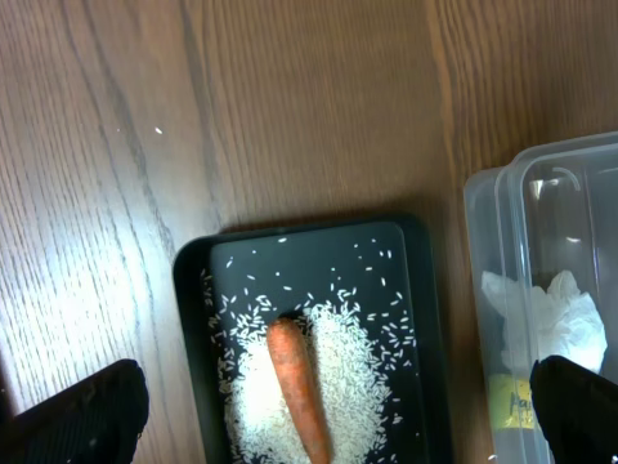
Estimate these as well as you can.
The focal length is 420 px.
the spot at <600, 428> depth estimate (meters)	0.070
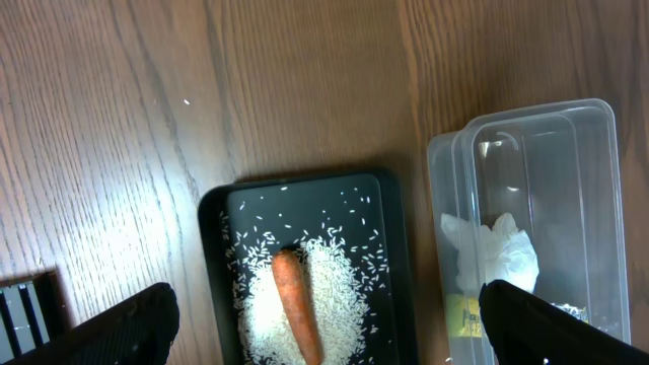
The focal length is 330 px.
the spot at <266, 105> depth estimate (meters)	0.327
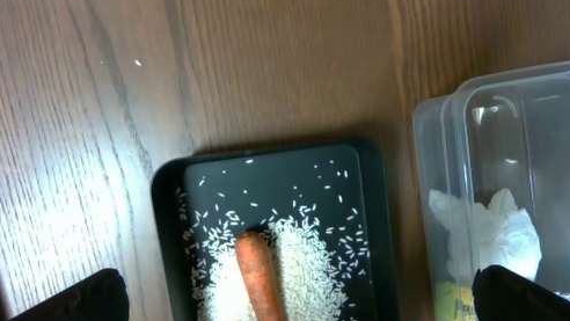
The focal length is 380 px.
the spot at <448, 39> depth estimate (meters)	0.342
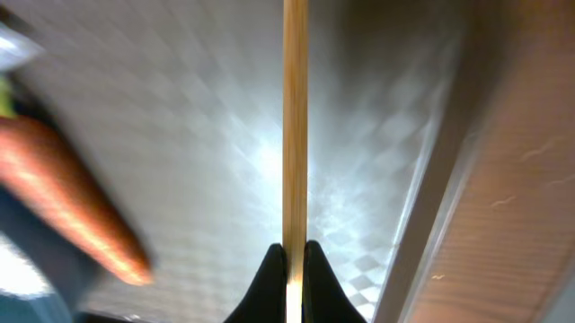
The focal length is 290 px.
the spot at <168, 150> depth estimate (meters)	0.156
